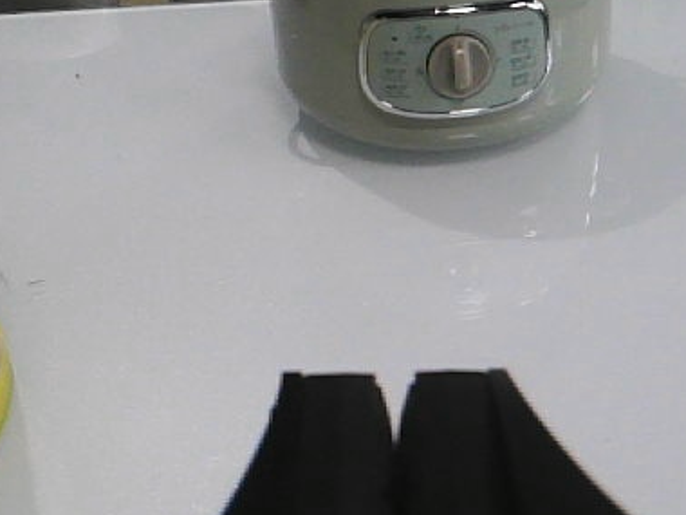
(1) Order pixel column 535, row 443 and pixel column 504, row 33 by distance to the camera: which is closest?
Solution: pixel column 535, row 443
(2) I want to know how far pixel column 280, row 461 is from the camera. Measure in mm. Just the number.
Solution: 96
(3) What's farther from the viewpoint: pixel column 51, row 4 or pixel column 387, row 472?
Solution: pixel column 51, row 4
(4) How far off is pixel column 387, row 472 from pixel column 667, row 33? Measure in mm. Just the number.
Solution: 705
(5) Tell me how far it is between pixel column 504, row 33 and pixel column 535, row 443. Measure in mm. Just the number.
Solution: 462
